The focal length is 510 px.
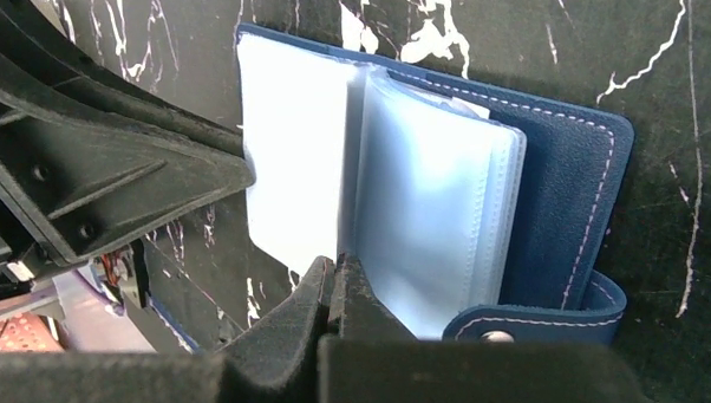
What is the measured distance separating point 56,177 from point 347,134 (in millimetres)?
122

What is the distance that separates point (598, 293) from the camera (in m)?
0.132

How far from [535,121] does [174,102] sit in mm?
215

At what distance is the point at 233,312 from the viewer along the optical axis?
310 mm

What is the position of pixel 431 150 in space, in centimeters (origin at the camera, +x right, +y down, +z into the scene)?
(2.2, -1.5, 14.8)

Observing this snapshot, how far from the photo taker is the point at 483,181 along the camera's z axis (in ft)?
0.450

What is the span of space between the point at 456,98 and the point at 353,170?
0.046 metres

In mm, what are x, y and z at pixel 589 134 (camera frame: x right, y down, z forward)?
(57, -16, 123)

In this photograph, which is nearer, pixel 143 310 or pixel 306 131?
pixel 306 131

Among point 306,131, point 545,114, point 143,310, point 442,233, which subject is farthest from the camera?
point 143,310

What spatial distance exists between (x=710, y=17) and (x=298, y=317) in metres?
0.101

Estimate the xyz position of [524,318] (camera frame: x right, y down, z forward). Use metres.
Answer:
(0.039, 0.027, 0.118)

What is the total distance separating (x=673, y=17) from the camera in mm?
106

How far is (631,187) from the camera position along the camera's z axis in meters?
0.121

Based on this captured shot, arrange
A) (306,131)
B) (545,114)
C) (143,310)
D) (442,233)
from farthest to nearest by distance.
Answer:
(143,310), (306,131), (442,233), (545,114)

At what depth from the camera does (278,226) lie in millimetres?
217

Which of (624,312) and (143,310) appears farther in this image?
(143,310)

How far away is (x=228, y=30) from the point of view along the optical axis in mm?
226

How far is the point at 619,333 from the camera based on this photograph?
134 mm

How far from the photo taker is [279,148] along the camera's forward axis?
0.201 metres

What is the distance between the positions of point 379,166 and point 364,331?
0.292 ft

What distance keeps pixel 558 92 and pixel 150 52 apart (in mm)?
237
